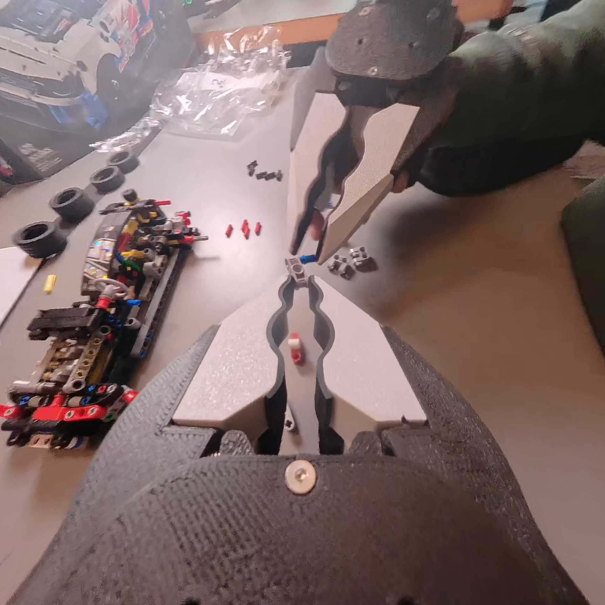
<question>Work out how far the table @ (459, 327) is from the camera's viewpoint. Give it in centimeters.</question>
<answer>19.4</answer>
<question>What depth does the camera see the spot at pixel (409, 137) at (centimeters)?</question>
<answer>14.2</answer>
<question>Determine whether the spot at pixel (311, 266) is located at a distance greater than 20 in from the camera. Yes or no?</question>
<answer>No</answer>
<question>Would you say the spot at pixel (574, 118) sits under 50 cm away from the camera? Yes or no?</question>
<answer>Yes</answer>
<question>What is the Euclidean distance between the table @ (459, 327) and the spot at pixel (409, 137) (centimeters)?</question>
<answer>13.6</answer>
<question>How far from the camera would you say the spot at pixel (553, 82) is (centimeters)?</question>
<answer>21.2</answer>
